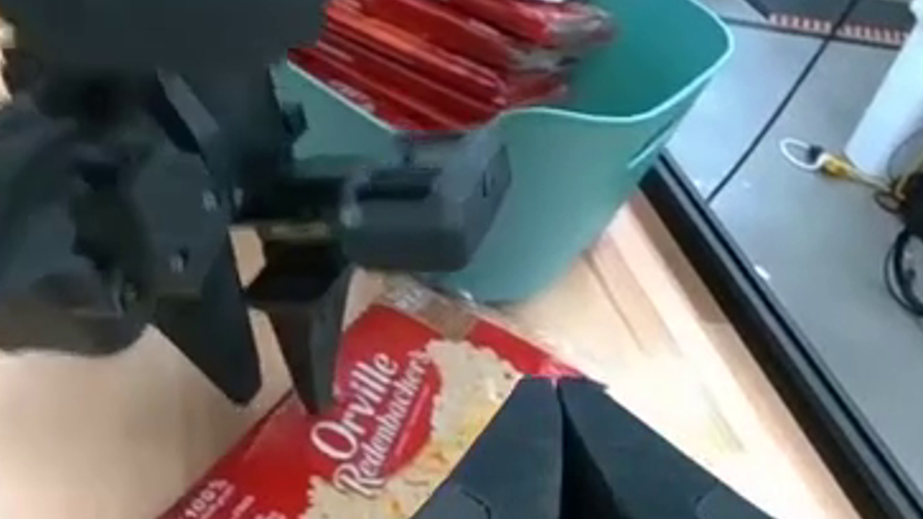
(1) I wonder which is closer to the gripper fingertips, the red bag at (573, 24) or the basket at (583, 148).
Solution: The basket
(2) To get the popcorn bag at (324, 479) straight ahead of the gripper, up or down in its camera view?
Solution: Down
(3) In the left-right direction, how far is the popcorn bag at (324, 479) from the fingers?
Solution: Left 6.6 centimeters
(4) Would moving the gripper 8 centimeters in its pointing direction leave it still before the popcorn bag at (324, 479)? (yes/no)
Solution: Yes
